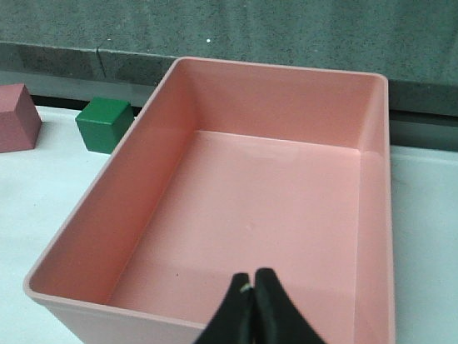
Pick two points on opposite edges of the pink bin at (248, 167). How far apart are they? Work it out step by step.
Physical span: about 24.0 cm
Edge pixels: (78, 206), (390, 220)
Apparent span = sqrt((390 - 78)^2 + (220 - 206)^2) = 312 px
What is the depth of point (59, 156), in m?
0.51
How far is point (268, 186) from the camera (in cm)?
47.1
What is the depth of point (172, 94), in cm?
46.4
